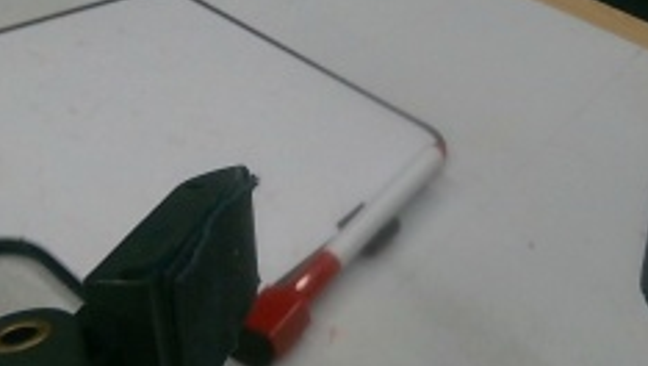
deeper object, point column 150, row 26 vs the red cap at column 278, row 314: point column 150, row 26
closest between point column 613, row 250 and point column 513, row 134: point column 613, row 250
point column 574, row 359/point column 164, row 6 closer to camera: point column 574, row 359
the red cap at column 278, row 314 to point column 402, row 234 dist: 67mm
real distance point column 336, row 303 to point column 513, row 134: 140mm
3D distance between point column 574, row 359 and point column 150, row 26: 260mm
